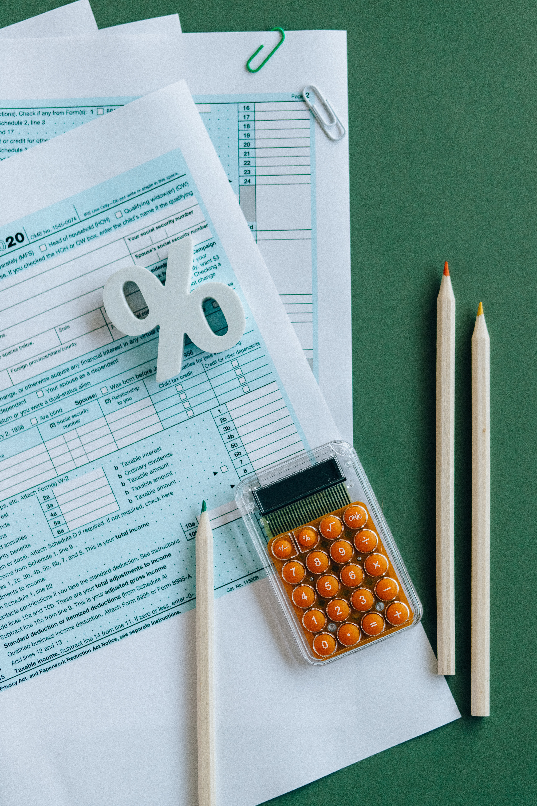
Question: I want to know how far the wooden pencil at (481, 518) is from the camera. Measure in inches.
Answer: From where the picture was taken, the wooden pencil at (481, 518) is about 12.3in away.

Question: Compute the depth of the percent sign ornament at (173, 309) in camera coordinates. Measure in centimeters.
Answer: Relative to the camera, the percent sign ornament at (173, 309) sits at a depth of 30.9cm.

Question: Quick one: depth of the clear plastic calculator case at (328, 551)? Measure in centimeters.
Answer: The distance between the lens and the clear plastic calculator case at (328, 551) is 30.7cm.

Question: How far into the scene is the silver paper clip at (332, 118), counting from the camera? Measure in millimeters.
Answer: From where the picture was taken, the silver paper clip at (332, 118) is about 322mm away.

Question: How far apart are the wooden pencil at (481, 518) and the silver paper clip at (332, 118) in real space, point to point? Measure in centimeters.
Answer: Measured in 3D, the distance from the wooden pencil at (481, 518) to the silver paper clip at (332, 118) is 17.9cm.

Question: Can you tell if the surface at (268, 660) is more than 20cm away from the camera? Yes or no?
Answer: Yes

